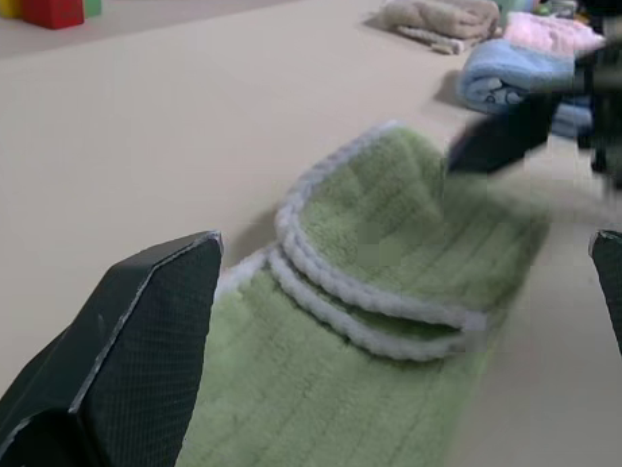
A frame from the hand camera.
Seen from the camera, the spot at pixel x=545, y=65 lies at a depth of 46.3 centimeters.
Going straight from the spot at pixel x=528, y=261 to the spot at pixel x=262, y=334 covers 14.6 centimeters.
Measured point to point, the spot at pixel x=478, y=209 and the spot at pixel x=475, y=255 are 4.4 centimeters apart.
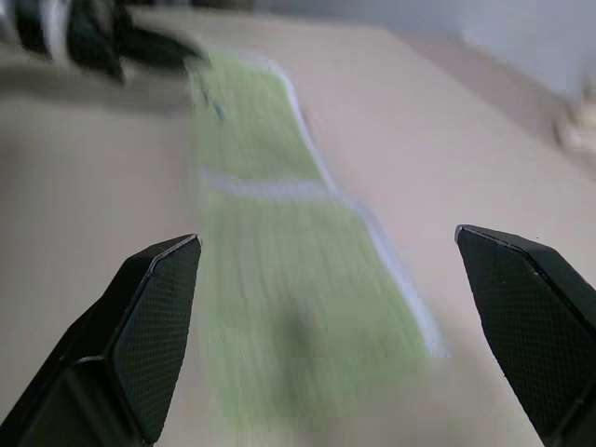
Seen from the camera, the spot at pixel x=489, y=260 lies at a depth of 8.7 centimeters.
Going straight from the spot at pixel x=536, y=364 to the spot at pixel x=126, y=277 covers 8.0 centimeters.
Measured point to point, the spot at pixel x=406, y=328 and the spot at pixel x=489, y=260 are 13.8 centimeters apart.
